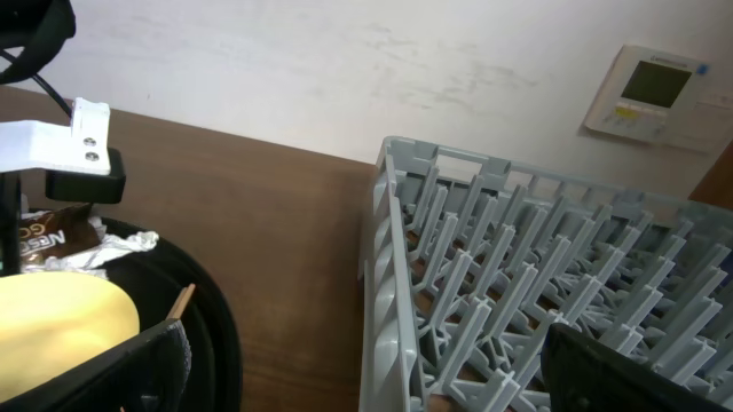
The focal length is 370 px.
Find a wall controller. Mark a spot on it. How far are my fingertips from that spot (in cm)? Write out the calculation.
Where the fingertips would meet: pixel (362, 341), depth ~ 9.5 cm
Wall controller: pixel (655, 108), depth ~ 55.3 cm
Ahead = object depth - fingertip depth = 55.3 - 9.5 = 45.8 cm
Right of the fingertips ~ 44.0 cm
Down from the fingertips ~ -18.1 cm
Straight-line distance = sqrt(ahead**2 + right**2 + down**2) = sqrt(45.8**2 + 44.0**2 + (-18.1)**2) = 66.0 cm
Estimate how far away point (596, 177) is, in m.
0.623
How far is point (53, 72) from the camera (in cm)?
57.3
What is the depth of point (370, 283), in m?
0.292
